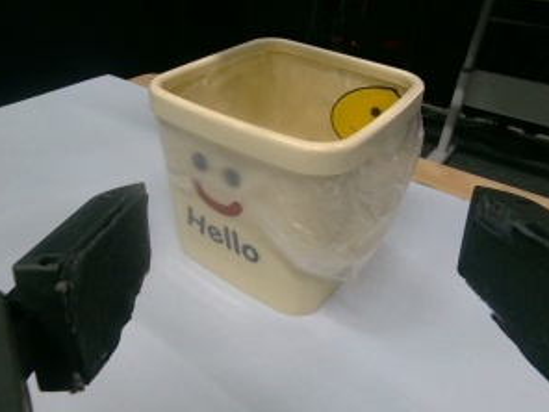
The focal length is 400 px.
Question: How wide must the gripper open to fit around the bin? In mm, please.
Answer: approx. 165 millimeters

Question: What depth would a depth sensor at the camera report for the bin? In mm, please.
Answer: approx. 218 millimeters

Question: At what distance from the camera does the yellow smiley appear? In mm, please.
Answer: approx. 336 millimeters

